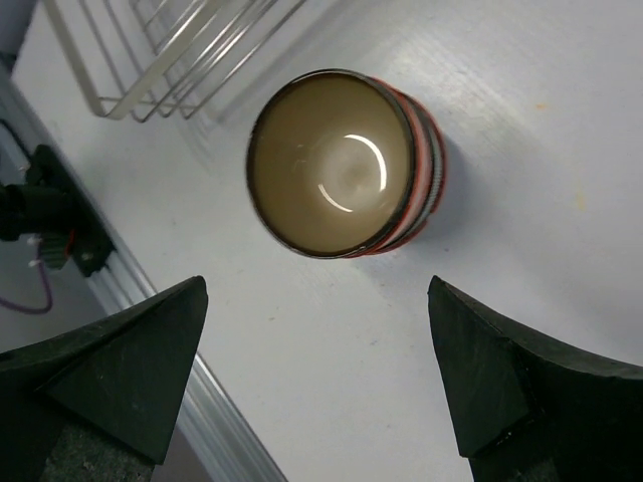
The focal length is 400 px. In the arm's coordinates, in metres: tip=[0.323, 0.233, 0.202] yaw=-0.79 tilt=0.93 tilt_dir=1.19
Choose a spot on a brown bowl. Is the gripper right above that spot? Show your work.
Brown bowl: pixel (345, 168)
Where the gripper would land: (435, 252)
Gap right in the picture ≈ -0.050 m
Gap up in the picture ≈ 0.063 m
Picture right, in the arm's axes = (cos(yaw), sin(yaw)) = (cos(-0.79), sin(-0.79)) = (0.704, -0.710)
Picture up, in the arm's axes = (-sin(yaw), cos(yaw)) = (0.710, 0.704)
Move = gap right × picture right + gap up × picture up = -0.050 × (0.704, -0.710) + 0.063 × (0.710, 0.704) = (0.010, 0.080) m
Target = tip + move = (0.323, 0.233) + (0.010, 0.080) = (0.333, 0.313) m
Length of the move = √(0.010² + 0.080²) = 0.081 m
Lined up (within 0.02 m)? 0.081 ≥ 0.02, so no
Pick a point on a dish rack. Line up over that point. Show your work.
Dish rack: pixel (155, 77)
Where the gripper would land: (435, 252)
Gap right in the picture ≈ -0.190 m
Gap up in the picture ≈ 0.135 m
Picture right, in the arm's axes = (cos(yaw), sin(yaw)) = (cos(-0.79), sin(-0.79)) = (0.704, -0.710)
Picture up, in the arm's axes = (-sin(yaw), cos(yaw)) = (0.710, 0.704)
Move = gap right × picture right + gap up × picture up = -0.190 × (0.704, -0.710) + 0.135 × (0.710, 0.704) = (-0.038, 0.230) m
Target = tip + move = (0.323, 0.233) + (-0.038, 0.230) = (0.285, 0.463) m
Length of the move = √((-0.038)² + 0.230²) = 0.233 m
Lined up already (within 0.02 m)? 0.233 ≥ 0.02, so no
